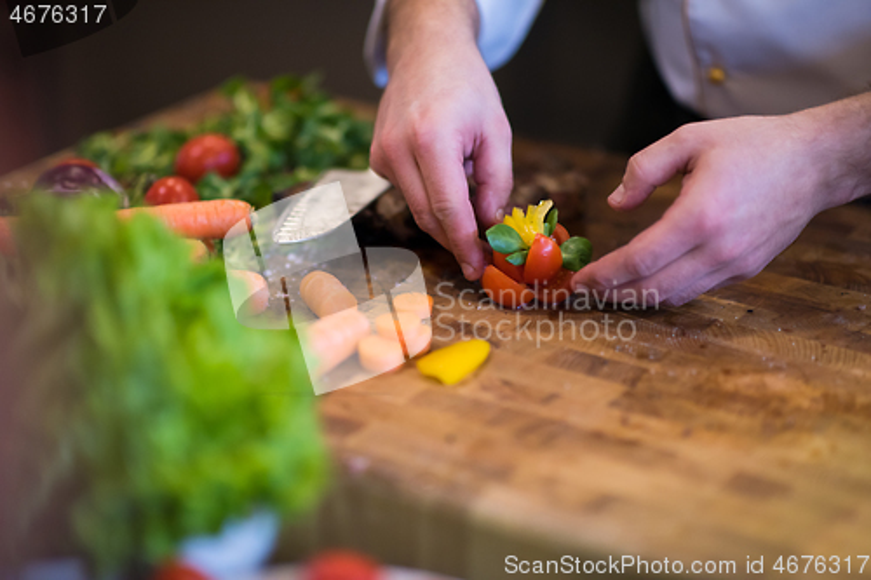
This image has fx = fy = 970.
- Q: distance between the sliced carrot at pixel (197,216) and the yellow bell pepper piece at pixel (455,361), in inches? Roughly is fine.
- 8 inches.
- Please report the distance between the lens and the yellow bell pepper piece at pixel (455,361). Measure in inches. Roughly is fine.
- 21 inches.
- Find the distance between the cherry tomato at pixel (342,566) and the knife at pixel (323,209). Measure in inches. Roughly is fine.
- 12 inches.
